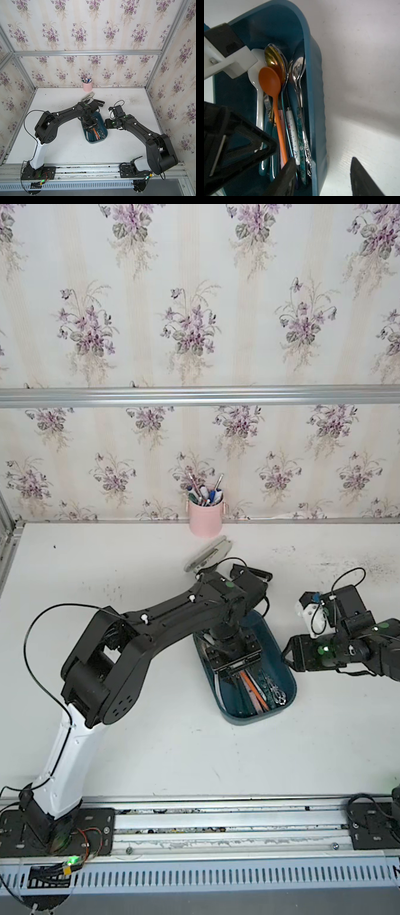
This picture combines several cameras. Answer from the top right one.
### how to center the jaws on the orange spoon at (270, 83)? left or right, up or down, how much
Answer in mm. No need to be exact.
left: 80 and up: 29

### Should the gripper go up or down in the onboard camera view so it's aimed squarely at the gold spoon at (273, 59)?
up

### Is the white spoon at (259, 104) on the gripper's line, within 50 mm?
no

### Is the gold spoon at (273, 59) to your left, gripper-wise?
yes

